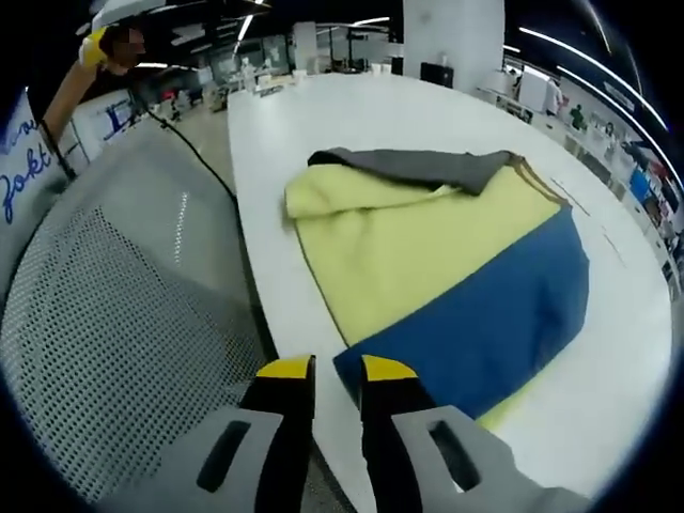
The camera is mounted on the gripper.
Measured point to point, the spot at 219,82 and the garment at 428,257 are 6630 millimeters apart.
As far as I can tell, the spot at 445,401 is 110 millimeters from the camera.
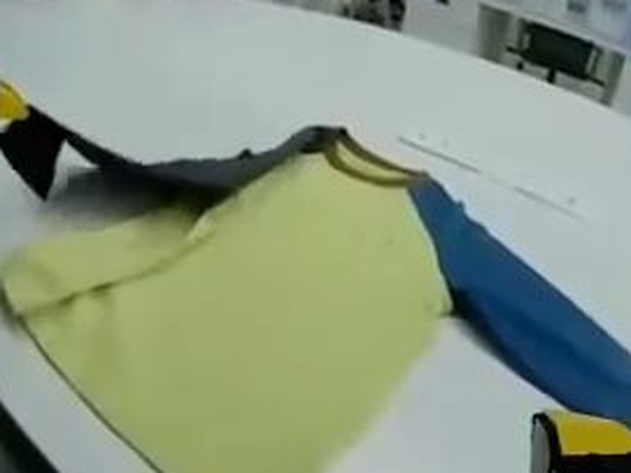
Measured point to point, the table at 182,57 and the blue sleeve at 571,348 are 797 millimeters apart.
As far as I can tell, the table at 182,57 is 858 millimeters from the camera.
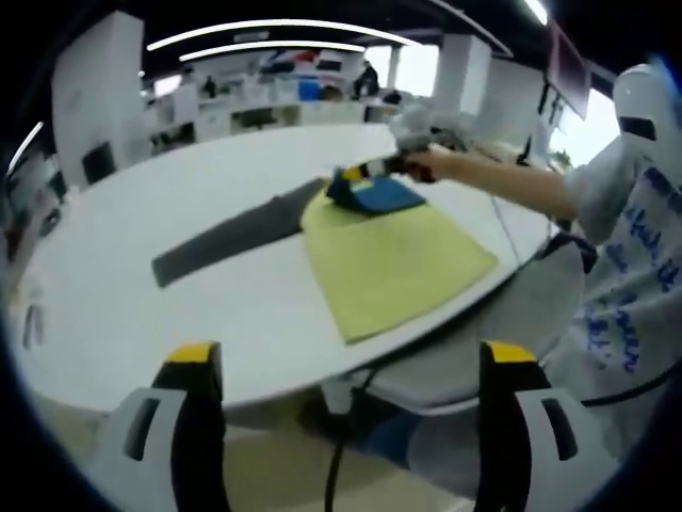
Measured point to point, the white round table at 246,310 and the yellow rectangular cloth template at 389,261 are 248 millimeters apart.
As far as I can tell, the yellow rectangular cloth template at 389,261 is 393 millimeters from the camera.
